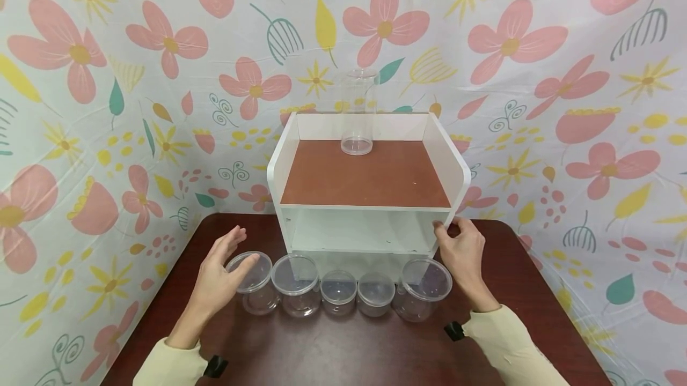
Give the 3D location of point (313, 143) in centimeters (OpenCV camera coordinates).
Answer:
(-5.0, -13.8, 62.8)

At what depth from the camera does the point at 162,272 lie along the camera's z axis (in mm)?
665

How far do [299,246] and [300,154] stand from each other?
235 millimetres

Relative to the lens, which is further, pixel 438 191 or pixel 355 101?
pixel 355 101

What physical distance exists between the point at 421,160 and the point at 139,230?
2.023ft

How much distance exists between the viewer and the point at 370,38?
1.549ft

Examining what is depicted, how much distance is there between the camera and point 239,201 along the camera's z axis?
2.748 ft

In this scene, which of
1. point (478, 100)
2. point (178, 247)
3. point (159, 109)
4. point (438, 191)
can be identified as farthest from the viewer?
point (178, 247)

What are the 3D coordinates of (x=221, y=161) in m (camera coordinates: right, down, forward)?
(-0.314, -0.099, 0.710)

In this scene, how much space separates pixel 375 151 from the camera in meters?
0.607

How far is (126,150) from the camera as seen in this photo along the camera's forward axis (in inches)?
19.60

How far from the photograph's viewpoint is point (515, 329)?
1.189 feet

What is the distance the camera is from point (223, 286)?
1.266 feet

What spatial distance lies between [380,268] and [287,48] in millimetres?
592

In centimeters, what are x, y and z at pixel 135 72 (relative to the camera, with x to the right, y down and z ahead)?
(-40.0, -27.0, 51.4)

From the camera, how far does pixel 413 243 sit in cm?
56.3

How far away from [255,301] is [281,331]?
0.370 ft

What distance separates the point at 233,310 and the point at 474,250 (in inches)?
21.76

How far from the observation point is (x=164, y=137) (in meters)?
0.635

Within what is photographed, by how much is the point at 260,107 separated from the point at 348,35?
242 millimetres

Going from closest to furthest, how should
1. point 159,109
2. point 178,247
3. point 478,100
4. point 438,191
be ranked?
point 438,191 → point 478,100 → point 159,109 → point 178,247

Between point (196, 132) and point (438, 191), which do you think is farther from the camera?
point (196, 132)

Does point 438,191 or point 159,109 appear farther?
point 159,109
